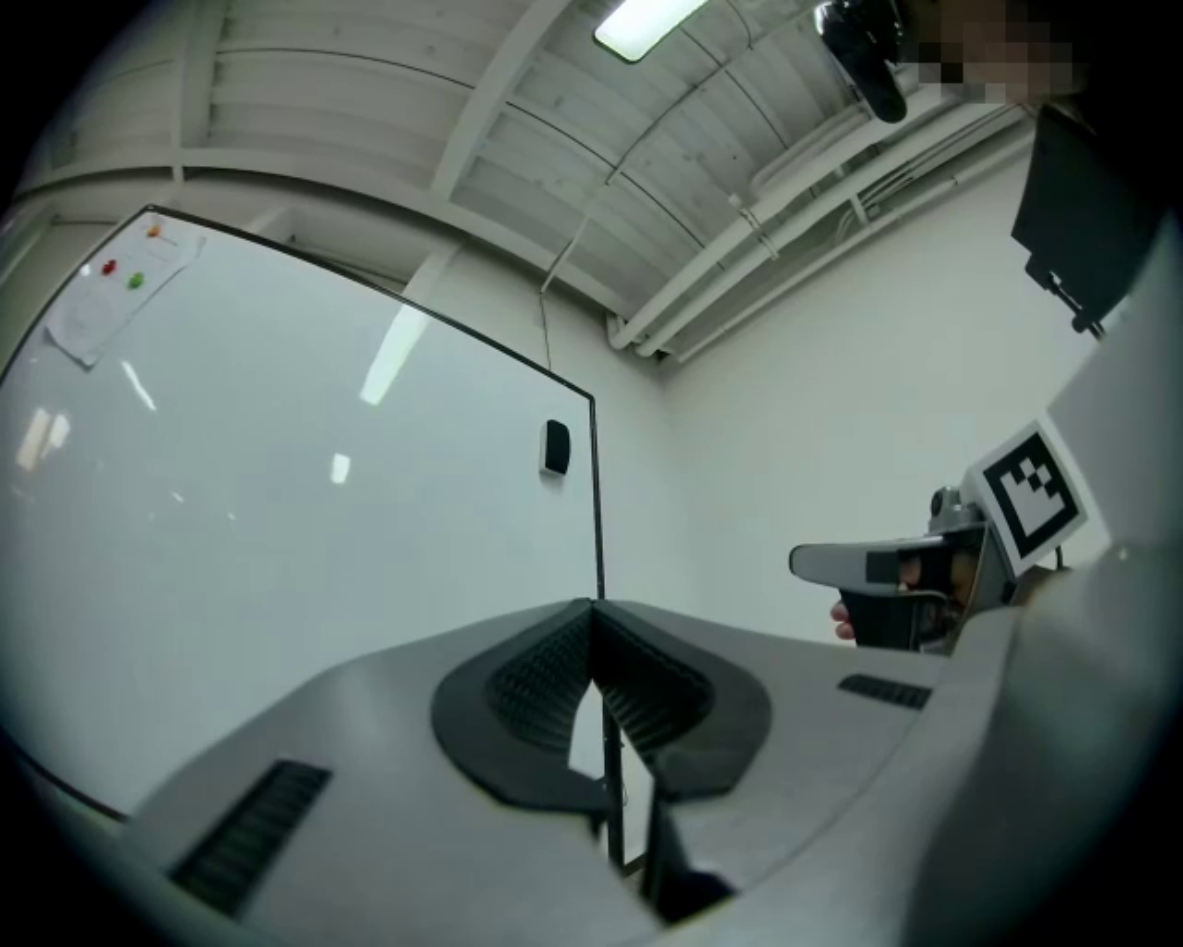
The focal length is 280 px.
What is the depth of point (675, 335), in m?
1.69
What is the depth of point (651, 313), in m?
1.40
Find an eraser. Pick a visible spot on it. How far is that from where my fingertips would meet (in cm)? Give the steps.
Where the fingertips would meet: at (611, 598), depth ≈ 11.0 cm
Eraser: at (555, 446), depth ≈ 55.7 cm
Ahead = object depth − fingertip depth = 55.7 − 11.0 = 44.7 cm
Right of the fingertips ≈ -8.2 cm
Down from the fingertips ≈ -10.1 cm
Straight-line distance = √(ahead² + right² + down²) = √(44.7² + (-8.2)² + (-10.1)²) = 46.6 cm
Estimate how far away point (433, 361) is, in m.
0.45
